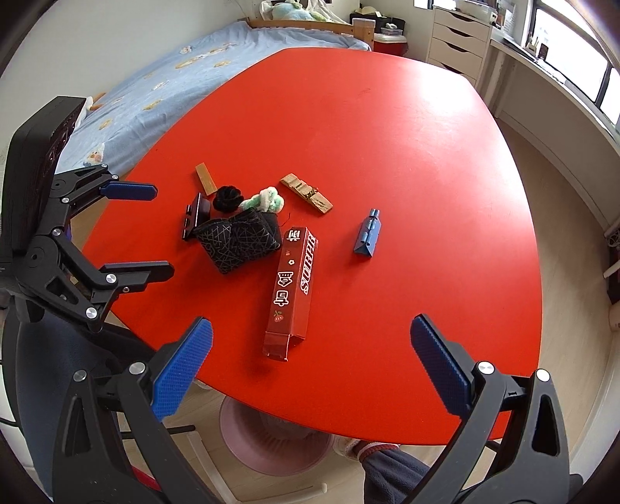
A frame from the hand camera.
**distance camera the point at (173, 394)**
66 millimeters

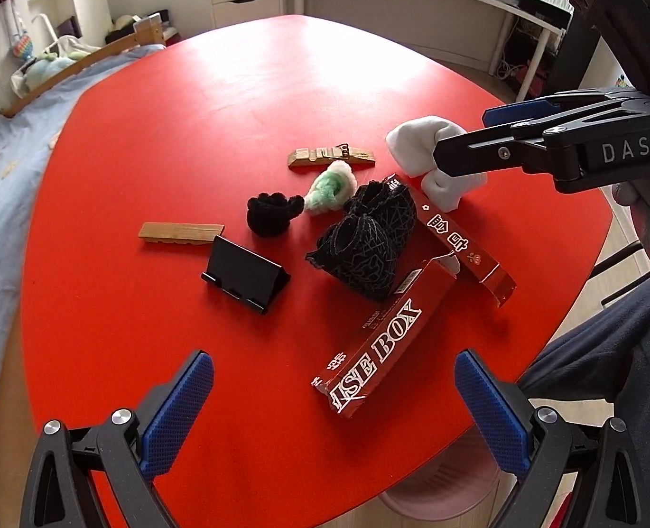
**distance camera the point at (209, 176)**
187 millimeters

